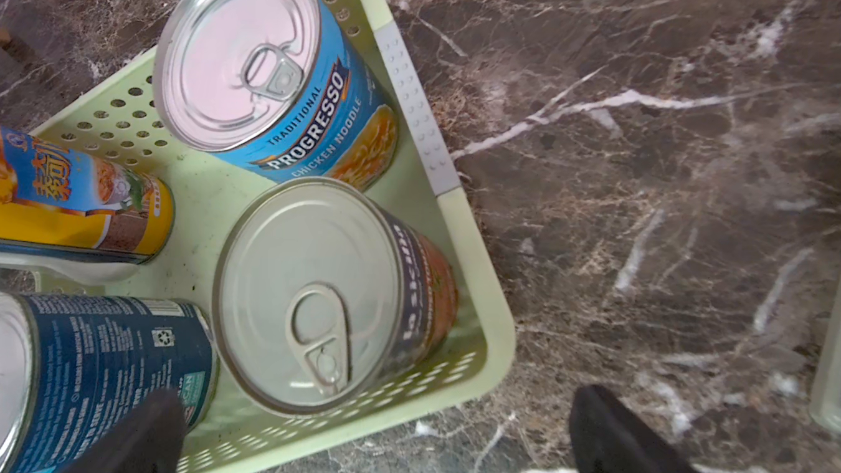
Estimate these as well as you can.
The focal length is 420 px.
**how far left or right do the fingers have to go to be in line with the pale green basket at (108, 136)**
0.185 m left

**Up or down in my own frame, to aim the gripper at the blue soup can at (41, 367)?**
down

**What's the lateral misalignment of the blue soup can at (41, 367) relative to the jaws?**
0.144 m left

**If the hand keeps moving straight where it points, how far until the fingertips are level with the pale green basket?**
0.207 m

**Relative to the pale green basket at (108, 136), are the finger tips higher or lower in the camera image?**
lower

